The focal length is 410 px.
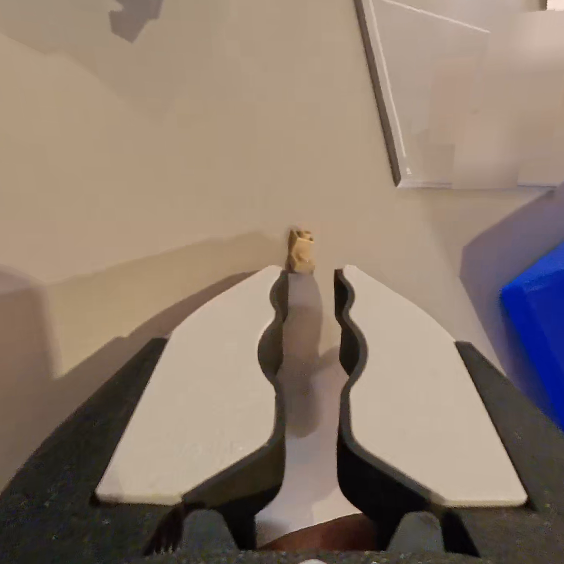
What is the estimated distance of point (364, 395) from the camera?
0.079 meters

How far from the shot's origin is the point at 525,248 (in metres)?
0.220

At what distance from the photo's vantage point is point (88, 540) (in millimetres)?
58

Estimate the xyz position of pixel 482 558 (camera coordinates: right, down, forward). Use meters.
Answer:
(0.028, 0.038, 0.052)

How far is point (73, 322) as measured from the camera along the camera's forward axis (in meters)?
0.126

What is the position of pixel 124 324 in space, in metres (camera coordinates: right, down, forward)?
(-0.047, 0.014, 0.132)

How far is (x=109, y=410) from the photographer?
7.8 centimetres

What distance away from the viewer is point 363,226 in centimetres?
17.8

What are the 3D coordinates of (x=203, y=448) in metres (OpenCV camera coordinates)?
(-0.013, 0.029, 0.070)

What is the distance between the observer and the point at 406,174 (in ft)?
0.617

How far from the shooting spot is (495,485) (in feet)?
0.202

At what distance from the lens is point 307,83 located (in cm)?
18.2
